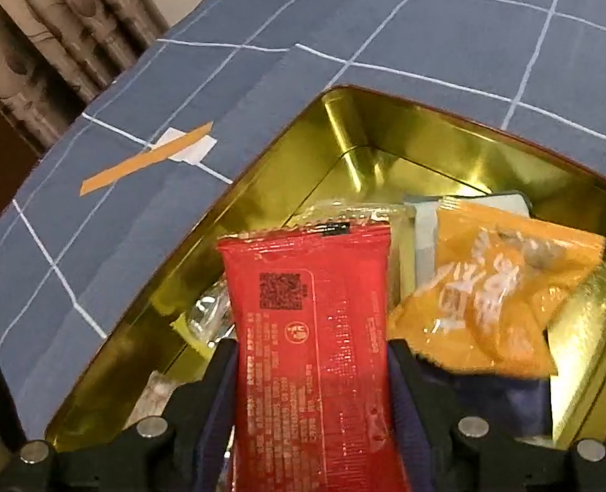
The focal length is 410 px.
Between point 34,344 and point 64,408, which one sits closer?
point 64,408

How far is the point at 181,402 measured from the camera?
0.086 meters

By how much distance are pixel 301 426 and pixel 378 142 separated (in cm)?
15.9

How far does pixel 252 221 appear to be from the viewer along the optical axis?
0.640ft

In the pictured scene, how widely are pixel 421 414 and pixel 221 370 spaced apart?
5.0 cm

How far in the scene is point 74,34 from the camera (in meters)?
0.733

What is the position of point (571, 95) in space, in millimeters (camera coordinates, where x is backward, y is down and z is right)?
(-199, -92, 165)

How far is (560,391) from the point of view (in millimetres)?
134

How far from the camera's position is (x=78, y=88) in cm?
79.7

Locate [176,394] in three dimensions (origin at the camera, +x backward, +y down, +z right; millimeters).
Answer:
(-88, 35, -30)

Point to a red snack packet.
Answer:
(318,379)

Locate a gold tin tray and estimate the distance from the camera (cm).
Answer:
(484,153), 16.2 cm

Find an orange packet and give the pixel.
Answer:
(490, 300)

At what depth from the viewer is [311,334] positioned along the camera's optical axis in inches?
4.48

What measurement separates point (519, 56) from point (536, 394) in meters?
0.219

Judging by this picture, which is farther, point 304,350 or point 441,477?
point 304,350

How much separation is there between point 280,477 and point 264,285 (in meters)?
0.058

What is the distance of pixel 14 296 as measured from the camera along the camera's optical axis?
0.288 meters

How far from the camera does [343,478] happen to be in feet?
0.295

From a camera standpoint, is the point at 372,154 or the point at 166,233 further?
the point at 166,233
